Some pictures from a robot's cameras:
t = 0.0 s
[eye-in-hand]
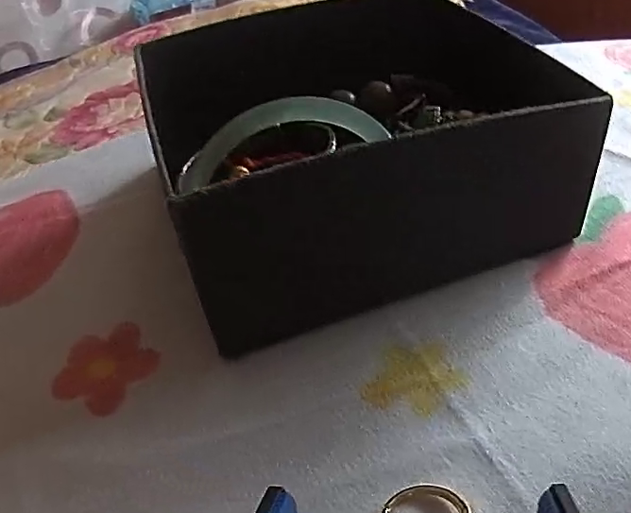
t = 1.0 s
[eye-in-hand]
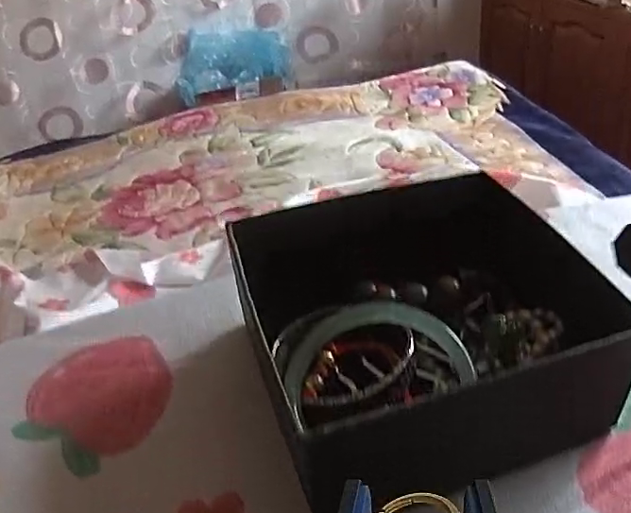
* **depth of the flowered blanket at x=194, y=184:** 109.5 centimeters
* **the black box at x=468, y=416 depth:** 16.8 centimeters
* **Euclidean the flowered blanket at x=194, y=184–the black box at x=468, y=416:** 98.7 centimeters
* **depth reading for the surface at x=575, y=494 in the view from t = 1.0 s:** 18.4 centimeters
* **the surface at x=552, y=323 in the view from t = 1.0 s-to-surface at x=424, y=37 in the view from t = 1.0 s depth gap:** 187.8 centimeters
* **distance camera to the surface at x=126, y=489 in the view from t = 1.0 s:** 20.9 centimeters
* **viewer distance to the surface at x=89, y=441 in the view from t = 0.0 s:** 15.0 centimeters
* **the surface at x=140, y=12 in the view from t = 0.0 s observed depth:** 177.8 centimeters
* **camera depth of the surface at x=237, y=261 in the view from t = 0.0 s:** 14.4 centimeters
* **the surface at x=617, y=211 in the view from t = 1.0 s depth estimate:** 35.2 centimeters
